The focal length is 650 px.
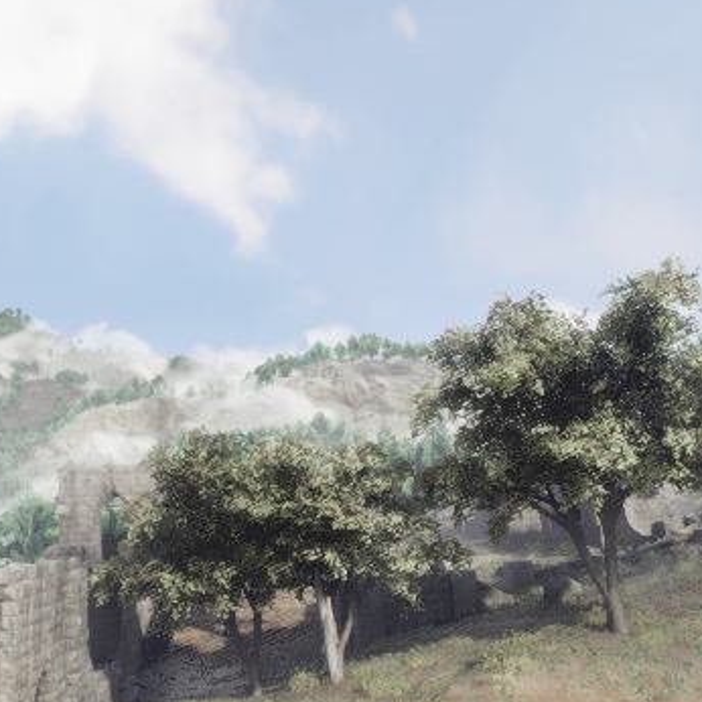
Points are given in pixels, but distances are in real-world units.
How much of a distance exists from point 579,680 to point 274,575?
10.8 metres

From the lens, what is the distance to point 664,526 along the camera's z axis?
127 ft

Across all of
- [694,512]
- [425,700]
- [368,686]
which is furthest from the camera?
[694,512]

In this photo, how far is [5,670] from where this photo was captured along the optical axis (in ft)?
47.5

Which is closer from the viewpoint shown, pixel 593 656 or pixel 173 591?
pixel 593 656

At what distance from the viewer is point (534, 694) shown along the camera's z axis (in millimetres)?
17047

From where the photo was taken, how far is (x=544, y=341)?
71.6ft

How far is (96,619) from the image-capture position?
33601mm

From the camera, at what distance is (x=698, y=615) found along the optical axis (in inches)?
854

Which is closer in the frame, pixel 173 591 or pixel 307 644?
pixel 173 591

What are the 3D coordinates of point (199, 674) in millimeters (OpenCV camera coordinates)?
(-7191, 15536, 28760)

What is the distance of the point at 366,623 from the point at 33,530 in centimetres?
2832

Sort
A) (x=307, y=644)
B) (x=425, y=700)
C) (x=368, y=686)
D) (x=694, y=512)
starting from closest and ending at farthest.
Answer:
(x=425, y=700)
(x=368, y=686)
(x=307, y=644)
(x=694, y=512)

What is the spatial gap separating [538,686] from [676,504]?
50349 mm

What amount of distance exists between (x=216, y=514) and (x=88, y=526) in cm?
1596

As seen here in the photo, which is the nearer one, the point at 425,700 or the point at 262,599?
the point at 425,700

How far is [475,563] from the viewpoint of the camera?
48663mm

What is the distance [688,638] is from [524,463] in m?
7.30

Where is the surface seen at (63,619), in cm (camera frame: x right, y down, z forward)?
(-927, 879, 1960)

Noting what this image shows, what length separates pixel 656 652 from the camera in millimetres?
19234

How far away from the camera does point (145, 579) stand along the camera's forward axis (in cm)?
2163

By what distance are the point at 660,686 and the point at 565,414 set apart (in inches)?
333

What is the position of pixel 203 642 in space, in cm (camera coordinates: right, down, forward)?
(-826, 1652, 3417)
